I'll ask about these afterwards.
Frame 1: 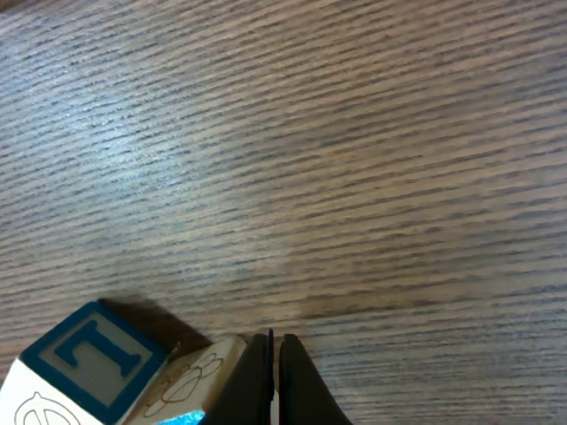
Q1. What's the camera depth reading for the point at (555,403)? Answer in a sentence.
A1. The estimated depth of the point at (555,403) from the camera is 10.0 centimeters.

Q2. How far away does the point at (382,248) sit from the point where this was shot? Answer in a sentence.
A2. Measured from the camera, the point at (382,248) is 9.7 centimeters away.

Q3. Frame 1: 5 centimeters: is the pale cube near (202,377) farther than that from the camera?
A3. Yes

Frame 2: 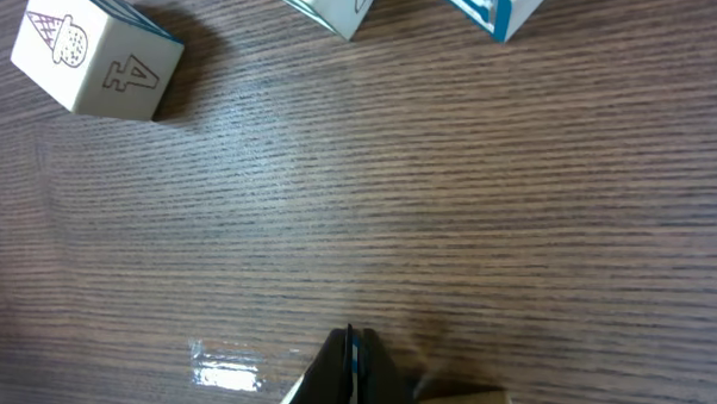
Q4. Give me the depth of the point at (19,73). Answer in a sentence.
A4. The point at (19,73) lies at roughly 15.3 centimeters from the camera.

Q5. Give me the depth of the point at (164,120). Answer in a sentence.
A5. The point at (164,120) appears at a camera distance of 13.4 centimeters.

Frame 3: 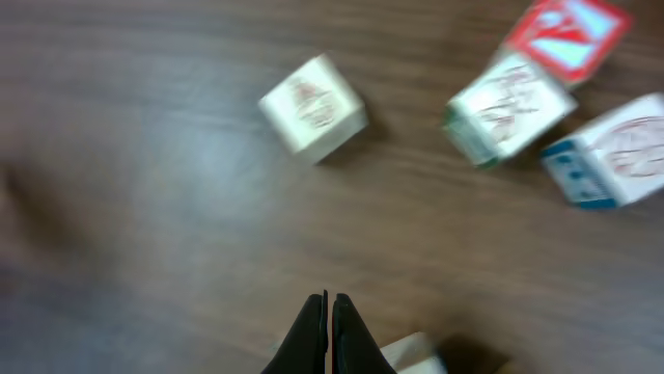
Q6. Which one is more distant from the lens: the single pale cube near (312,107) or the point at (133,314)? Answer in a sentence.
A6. Between the point at (133,314) and the single pale cube near (312,107), the one that lies farther from the camera is the point at (133,314).

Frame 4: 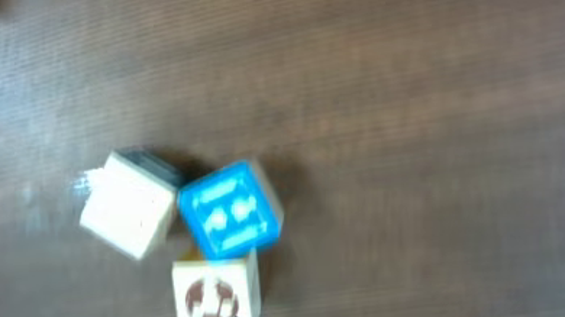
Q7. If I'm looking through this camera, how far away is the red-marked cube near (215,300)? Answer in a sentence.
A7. The red-marked cube near (215,300) lies at roughly 17.5 centimeters from the camera.

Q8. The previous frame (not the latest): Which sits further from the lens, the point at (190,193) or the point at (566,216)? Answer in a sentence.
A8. When the point at (566,216) and the point at (190,193) are compared by camera distance, the farther is the point at (190,193).

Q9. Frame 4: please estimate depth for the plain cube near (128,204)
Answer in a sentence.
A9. Measured from the camera, the plain cube near (128,204) is 17.3 centimeters away.

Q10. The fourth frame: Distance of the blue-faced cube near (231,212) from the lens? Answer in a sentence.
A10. From the lens, the blue-faced cube near (231,212) is about 17.2 centimeters away.

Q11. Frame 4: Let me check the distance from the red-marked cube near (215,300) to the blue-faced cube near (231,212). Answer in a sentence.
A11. The 3D distance between the red-marked cube near (215,300) and the blue-faced cube near (231,212) comes to 3.5 centimeters.

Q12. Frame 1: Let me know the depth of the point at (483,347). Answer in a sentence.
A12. Seen from the camera, the point at (483,347) lies at a depth of 9.9 centimeters.

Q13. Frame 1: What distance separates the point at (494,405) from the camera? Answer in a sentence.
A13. The distance from the camera to the point at (494,405) is 10.3 centimeters.

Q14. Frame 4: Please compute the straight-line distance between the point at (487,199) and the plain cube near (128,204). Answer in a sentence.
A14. From the point at (487,199) to the plain cube near (128,204) it is 14.2 centimeters.

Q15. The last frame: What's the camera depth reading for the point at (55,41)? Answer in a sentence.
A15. The point at (55,41) lies at roughly 20.0 centimeters from the camera.

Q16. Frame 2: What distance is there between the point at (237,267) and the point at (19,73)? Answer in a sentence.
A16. The distance separating the point at (237,267) and the point at (19,73) is roughly 12.2 centimeters.

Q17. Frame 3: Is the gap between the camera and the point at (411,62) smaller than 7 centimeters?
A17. No

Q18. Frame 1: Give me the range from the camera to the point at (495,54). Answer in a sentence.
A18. The scene depth at the point at (495,54) is 8.2 centimeters.

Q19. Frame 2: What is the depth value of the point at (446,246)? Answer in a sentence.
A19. The range from the camera to the point at (446,246) is 11.1 centimeters.

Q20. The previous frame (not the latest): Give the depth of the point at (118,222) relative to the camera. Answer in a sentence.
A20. Along the camera's viewing axis, the point at (118,222) is 17.8 centimeters out.

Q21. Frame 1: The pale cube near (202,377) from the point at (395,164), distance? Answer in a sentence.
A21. Going straight from the pale cube near (202,377) to the point at (395,164) covers 7.2 centimeters.

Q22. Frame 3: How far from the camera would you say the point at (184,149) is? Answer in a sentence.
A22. In camera coordinates, the point at (184,149) has a depth of 17.6 centimeters.

